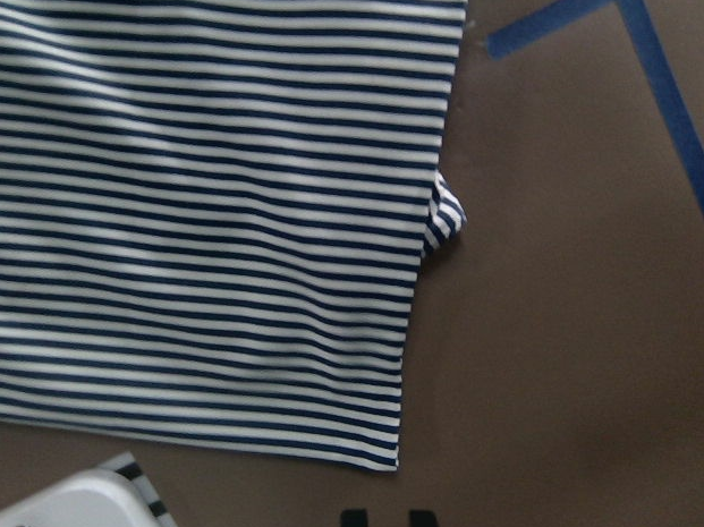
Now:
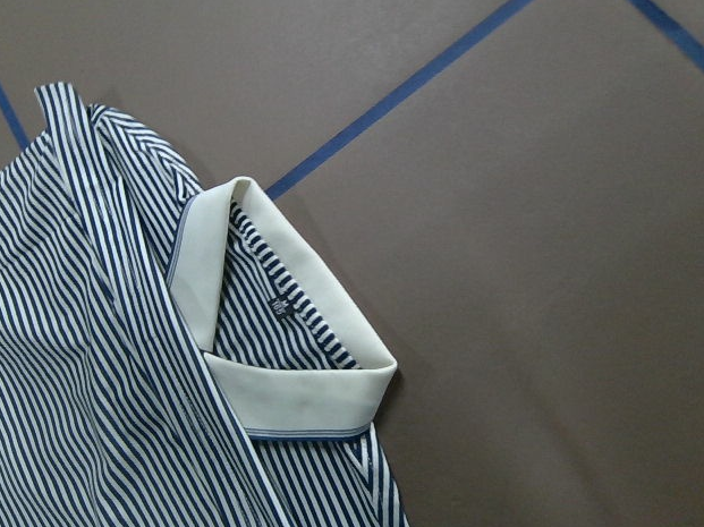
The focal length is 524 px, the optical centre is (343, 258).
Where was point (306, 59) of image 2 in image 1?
out of view
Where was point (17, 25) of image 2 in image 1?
out of view
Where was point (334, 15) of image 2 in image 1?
out of view
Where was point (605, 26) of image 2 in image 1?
out of view
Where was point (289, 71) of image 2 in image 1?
out of view
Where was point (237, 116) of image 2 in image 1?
out of view
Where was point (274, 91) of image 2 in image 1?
out of view
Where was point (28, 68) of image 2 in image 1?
out of view
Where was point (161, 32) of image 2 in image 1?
out of view
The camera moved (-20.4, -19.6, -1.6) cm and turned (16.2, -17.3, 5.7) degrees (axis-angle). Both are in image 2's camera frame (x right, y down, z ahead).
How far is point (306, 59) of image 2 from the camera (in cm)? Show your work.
Match in image 1: out of view, so can't triangulate
Estimated depth ≈ 35.5 cm
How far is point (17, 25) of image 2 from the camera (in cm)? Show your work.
Match in image 1: out of view, so can't triangulate
Estimated depth ≈ 43.0 cm
